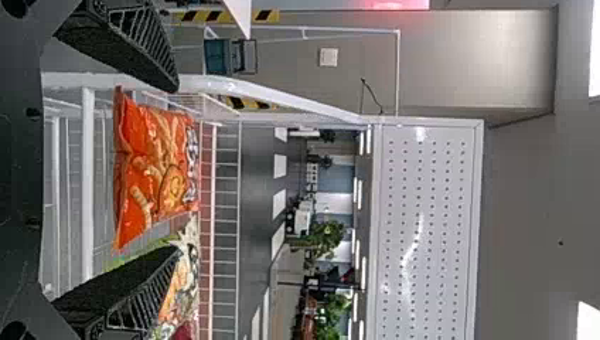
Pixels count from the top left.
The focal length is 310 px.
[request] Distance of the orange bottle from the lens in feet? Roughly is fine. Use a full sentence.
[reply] I can't answer that: there isn't an orange bottle in the photo.
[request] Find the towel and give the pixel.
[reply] I don't see the towel anywhere in the frame.
